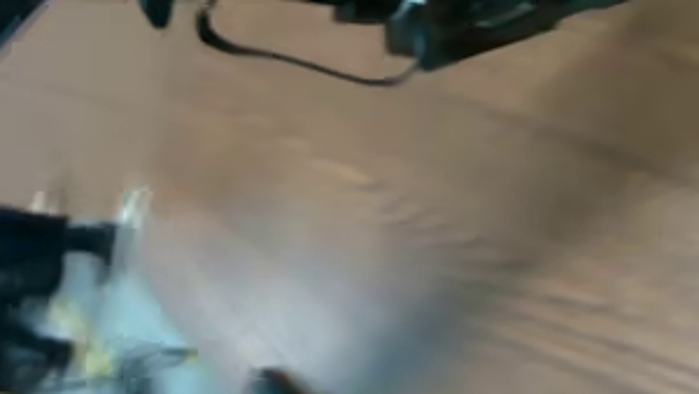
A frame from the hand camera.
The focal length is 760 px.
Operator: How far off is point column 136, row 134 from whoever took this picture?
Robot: Approximately 1.074 m.
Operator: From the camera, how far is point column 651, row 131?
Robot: Approximately 0.441 m.
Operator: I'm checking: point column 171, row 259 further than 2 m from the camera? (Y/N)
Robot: N.
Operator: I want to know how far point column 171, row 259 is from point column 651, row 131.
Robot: Approximately 0.635 m.
